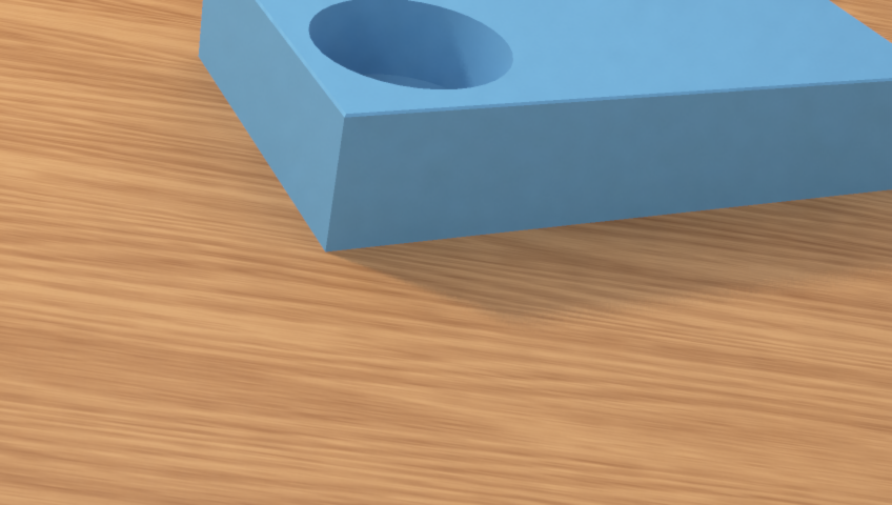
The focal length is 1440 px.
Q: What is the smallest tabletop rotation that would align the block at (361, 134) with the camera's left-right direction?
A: 25 deg
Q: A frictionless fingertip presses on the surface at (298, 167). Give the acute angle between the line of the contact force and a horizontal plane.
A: 0 deg
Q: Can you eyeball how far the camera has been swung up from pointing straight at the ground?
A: 58 deg
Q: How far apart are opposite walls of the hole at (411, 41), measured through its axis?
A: 4.5 centimetres
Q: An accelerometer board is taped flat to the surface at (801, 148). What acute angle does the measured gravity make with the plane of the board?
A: 0 deg
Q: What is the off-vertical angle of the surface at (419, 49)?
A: 0 deg
